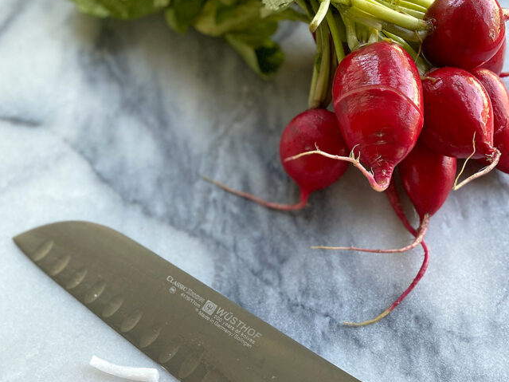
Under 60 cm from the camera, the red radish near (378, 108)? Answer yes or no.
yes

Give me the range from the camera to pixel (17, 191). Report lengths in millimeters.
396 mm

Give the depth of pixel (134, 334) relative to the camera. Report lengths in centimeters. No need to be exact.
36 cm

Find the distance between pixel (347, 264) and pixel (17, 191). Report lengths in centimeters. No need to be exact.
13 cm

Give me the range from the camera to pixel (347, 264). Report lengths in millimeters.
381 mm

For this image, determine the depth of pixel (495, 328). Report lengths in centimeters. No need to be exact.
37 cm

